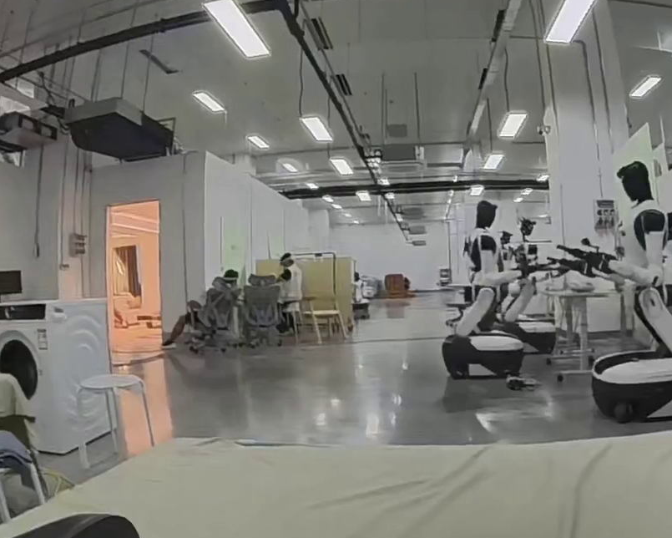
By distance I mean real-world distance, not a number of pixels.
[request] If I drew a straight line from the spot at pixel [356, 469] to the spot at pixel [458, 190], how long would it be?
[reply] 8.23 m.
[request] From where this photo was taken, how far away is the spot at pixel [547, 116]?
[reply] 6.23 m.
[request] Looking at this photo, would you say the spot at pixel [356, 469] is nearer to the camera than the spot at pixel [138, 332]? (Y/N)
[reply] Y.
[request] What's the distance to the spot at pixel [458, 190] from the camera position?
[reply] 8.65 m.
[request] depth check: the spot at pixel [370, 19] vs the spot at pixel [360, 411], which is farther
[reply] The spot at pixel [370, 19].
